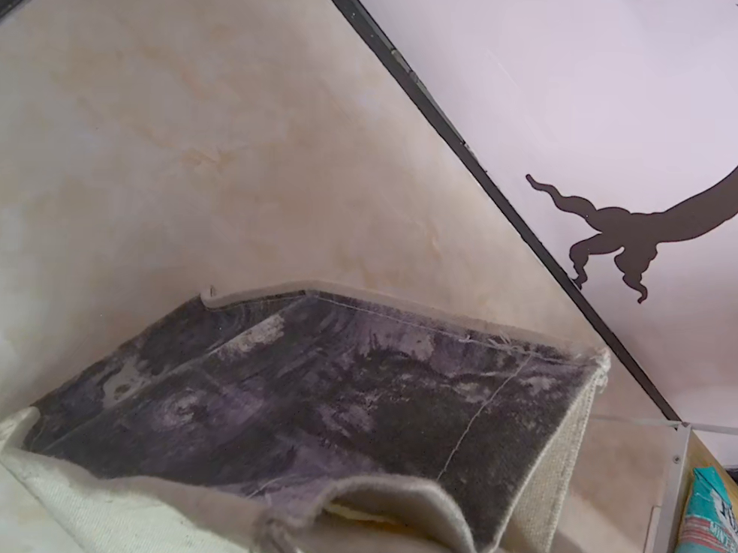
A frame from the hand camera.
<question>So how far away from us is the spot at pixel (703, 48) in this picture, in cm? No need to be exact.</question>
<answer>~41 cm</answer>
<question>Please tell me the depth of the spot at pixel (112, 248) as seen from the camera. Measure in cm. No need to be exact.</question>
<answer>~37 cm</answer>
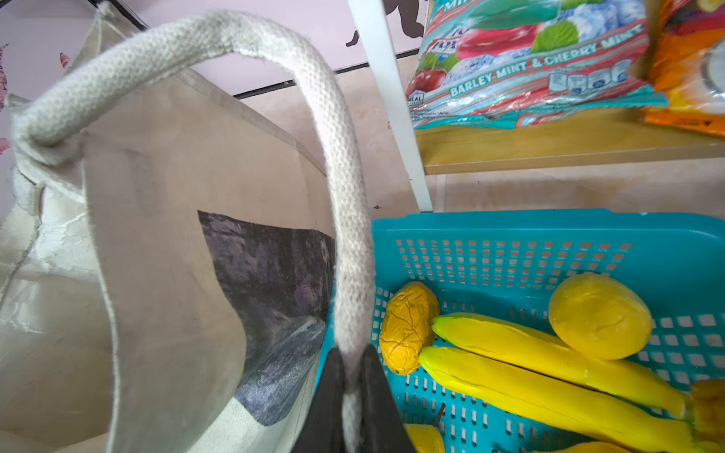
<question>So how far away from us is the spot at pixel (588, 155) in this picture, in cm? No need to be exact.</question>
<answer>~14 cm</answer>
<question>Please tell me the depth of the spot at pixel (590, 202) as seen from the camera. Measure in cm. No need to be exact.</question>
<answer>~26 cm</answer>
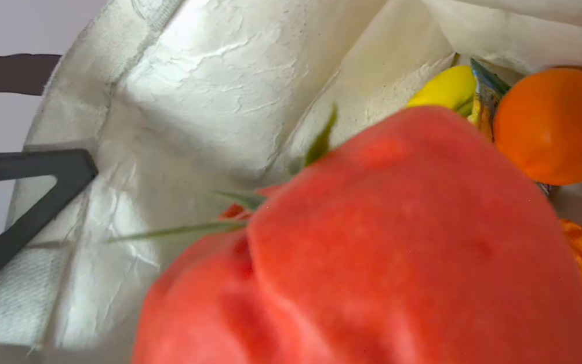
<question>So how far away from us is the spot at pixel (52, 267) in this picture, in cm? No need to be exact.</question>
<answer>~22 cm</answer>
<question>Please tell me the depth of the spot at pixel (87, 193) as seen from the camera. Measure in cm. No need to be exact.</question>
<answer>~22 cm</answer>
